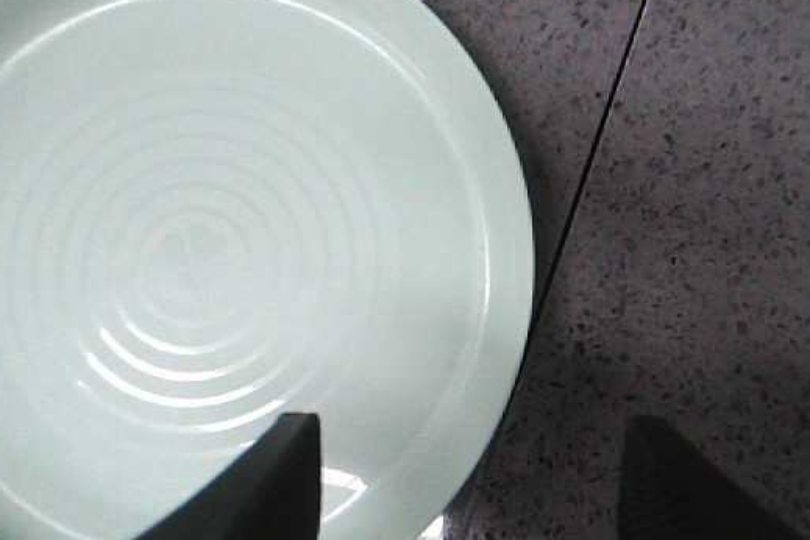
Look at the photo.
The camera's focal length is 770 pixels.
For alignment with the plate at pixel x=253, y=208, is a rightward move of the end effector required? Return a boolean.

False

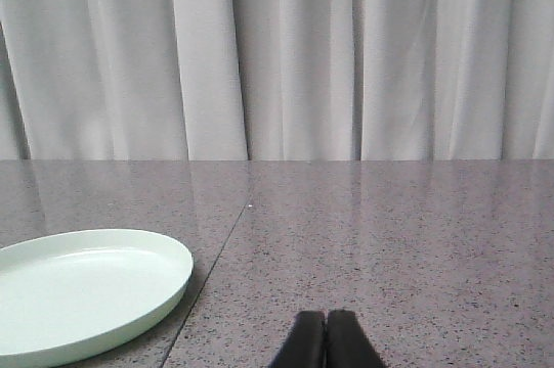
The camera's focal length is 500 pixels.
For alignment with the plate at pixel x=80, y=292, is a rightward move of the end effector required? Return a boolean.

False

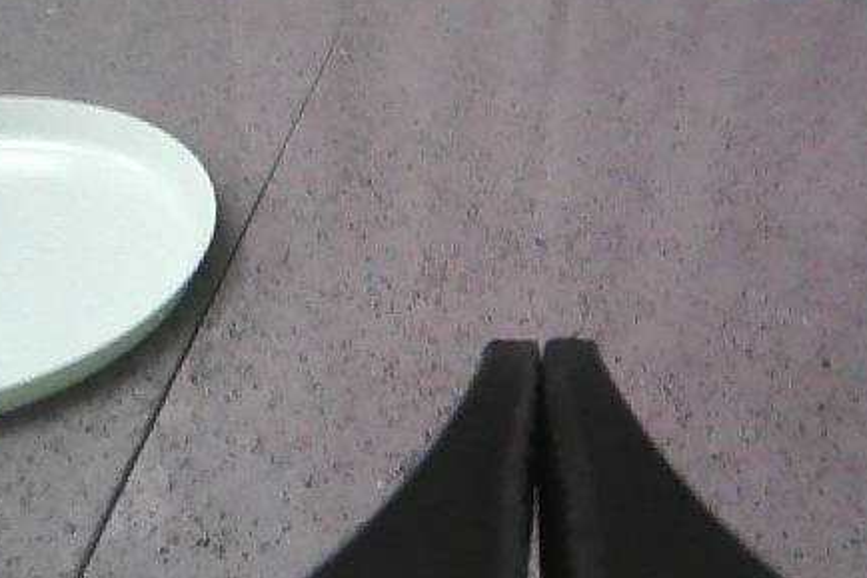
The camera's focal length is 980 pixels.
For alignment with the plate at pixel x=62, y=217, is a rightward move of the end effector required? Return a boolean.

False

